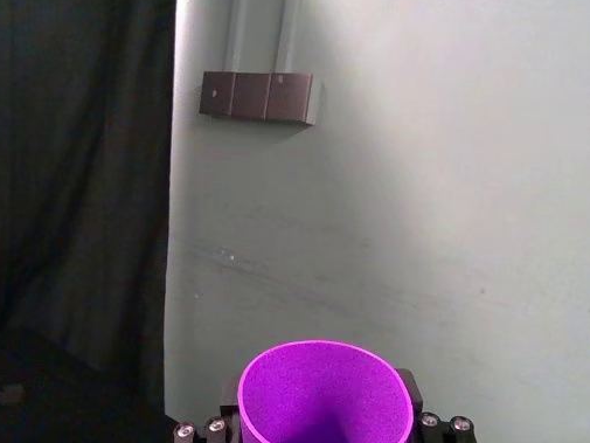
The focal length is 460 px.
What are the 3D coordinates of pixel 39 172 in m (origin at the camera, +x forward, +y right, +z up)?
(0.847, -0.479, 0.092)

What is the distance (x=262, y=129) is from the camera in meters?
0.918

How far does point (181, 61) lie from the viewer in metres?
0.981

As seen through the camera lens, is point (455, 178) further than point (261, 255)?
No

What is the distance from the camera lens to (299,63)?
2.872 ft

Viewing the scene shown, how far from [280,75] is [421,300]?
477mm

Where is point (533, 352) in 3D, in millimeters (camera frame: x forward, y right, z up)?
(684, 353, -194)

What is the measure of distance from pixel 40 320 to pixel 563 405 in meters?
0.939

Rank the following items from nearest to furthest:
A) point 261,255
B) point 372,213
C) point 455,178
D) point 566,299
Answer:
point 566,299 → point 455,178 → point 372,213 → point 261,255

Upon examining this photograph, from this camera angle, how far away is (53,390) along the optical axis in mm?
696

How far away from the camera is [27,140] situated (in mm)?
819

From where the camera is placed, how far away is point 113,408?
0.674 metres

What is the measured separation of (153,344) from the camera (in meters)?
0.959

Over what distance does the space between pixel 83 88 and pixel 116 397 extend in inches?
22.55

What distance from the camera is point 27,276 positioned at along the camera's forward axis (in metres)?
0.880

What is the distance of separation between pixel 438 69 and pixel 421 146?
0.409 feet

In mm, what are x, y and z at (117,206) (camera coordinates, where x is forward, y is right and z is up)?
(961, -374, 32)

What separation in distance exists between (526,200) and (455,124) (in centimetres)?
15.8

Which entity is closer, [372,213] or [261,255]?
[372,213]

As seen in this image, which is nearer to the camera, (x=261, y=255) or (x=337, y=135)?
(x=337, y=135)

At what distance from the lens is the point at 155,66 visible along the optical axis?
953 millimetres

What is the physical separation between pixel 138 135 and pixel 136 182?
0.101m

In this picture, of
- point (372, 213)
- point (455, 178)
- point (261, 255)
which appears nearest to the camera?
point (455, 178)
